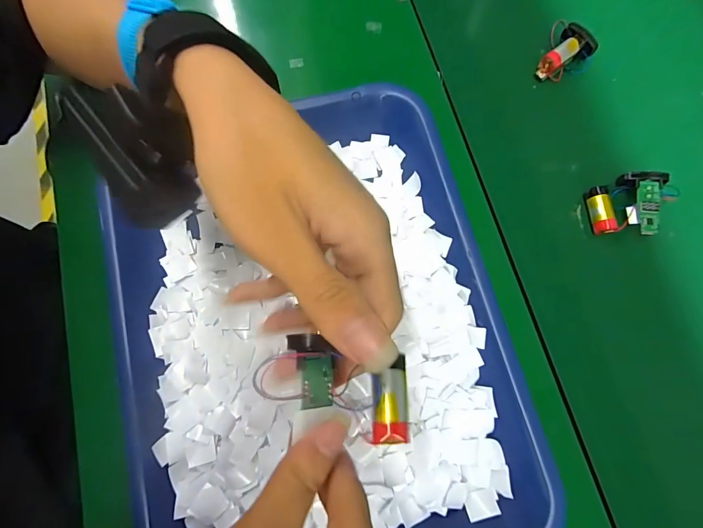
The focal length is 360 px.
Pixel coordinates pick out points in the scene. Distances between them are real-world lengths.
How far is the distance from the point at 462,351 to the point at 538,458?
0.076 meters

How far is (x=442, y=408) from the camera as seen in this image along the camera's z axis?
0.241m

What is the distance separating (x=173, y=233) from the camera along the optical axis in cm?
27.8

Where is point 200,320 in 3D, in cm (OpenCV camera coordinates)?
(-10.8, 4.0, 25.5)

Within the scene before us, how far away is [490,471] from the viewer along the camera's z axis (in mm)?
242

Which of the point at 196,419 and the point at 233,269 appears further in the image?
the point at 233,269

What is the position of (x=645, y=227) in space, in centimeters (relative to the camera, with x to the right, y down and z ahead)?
(22.8, -2.8, 27.7)

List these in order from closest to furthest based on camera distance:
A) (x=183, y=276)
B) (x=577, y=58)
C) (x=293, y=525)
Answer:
(x=293, y=525) → (x=183, y=276) → (x=577, y=58)

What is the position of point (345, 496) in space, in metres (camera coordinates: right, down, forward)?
(-0.002, 0.077, 0.119)

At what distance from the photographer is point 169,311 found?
253mm

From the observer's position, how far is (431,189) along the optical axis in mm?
271

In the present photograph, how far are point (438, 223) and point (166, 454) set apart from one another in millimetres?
239

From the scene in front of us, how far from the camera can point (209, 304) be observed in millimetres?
259

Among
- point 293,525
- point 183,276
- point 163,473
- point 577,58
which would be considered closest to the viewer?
point 293,525

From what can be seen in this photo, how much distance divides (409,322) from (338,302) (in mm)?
132

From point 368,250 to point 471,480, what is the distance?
0.193 m

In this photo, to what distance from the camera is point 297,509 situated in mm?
108

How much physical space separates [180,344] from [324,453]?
163mm

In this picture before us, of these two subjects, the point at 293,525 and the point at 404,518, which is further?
the point at 404,518

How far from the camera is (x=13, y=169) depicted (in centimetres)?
38.9

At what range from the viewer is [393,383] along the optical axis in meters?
0.150

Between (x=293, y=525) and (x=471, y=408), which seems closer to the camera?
(x=293, y=525)

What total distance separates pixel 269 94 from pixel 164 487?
0.754 feet
